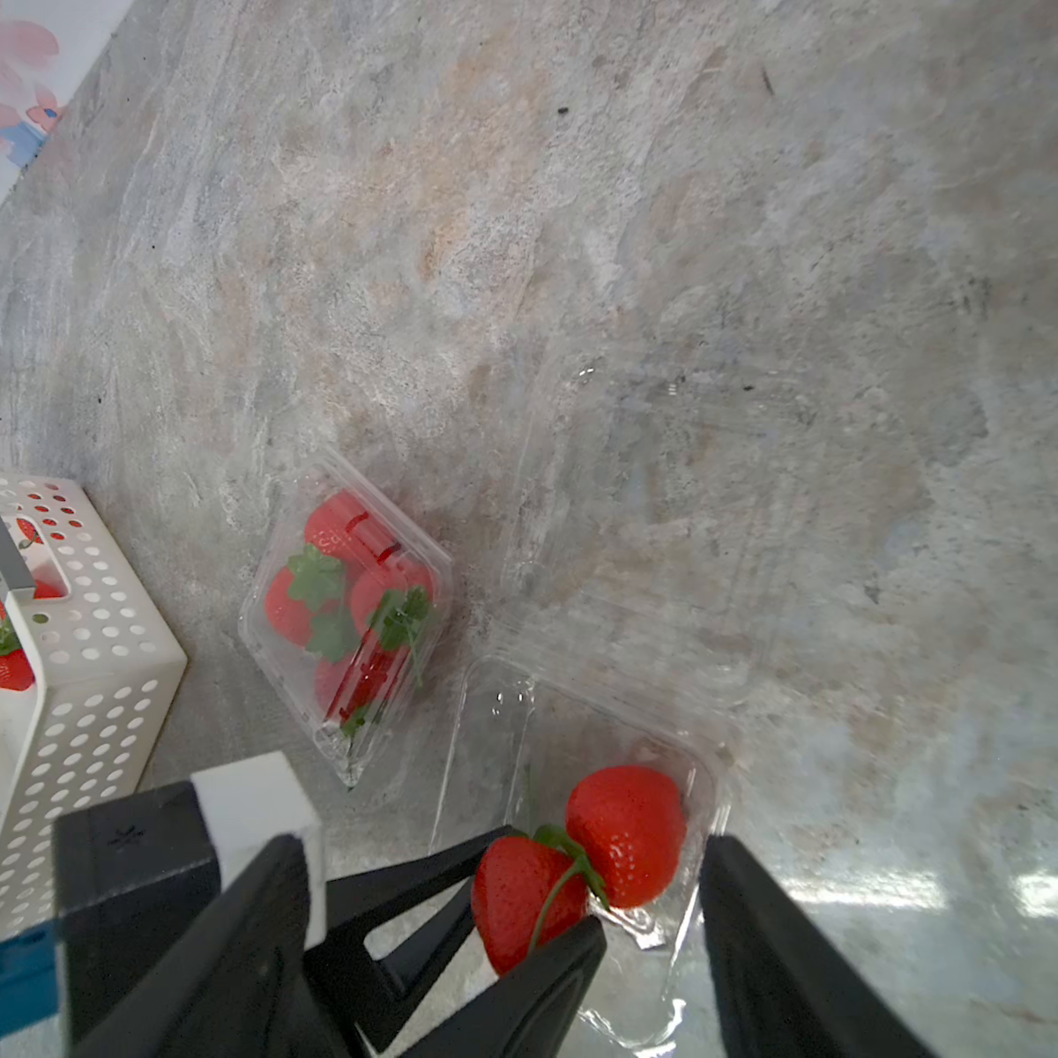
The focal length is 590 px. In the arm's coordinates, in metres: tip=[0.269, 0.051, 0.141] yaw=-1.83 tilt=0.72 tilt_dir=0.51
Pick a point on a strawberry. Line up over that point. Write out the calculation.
Strawberry: at (624, 817)
Going straight down, the gripper lands at: (716, 695)
Error right in the picture ~ -0.021 m
Error up in the picture ~ -0.033 m
Picture right, in the arm's axes = (cos(yaw), sin(yaw)) = (cos(-1.83), sin(-1.83)) = (-0.256, -0.967)
Picture up, in the arm's axes = (-sin(yaw), cos(yaw)) = (0.967, -0.256)
Move = error right * picture right + error up * picture up = -0.021 * (-0.256, -0.967) + (-0.033) * (0.967, -0.256) = (-0.027, 0.029) m
New position = tip + move = (0.269, 0.051) + (-0.027, 0.029) = (0.242, 0.080) m
Length of the move = sqrt((-0.027)**2 + 0.029**2) = 0.040 m
Lined up already (within 0.02 m)? 0.040 >= 0.02, so no
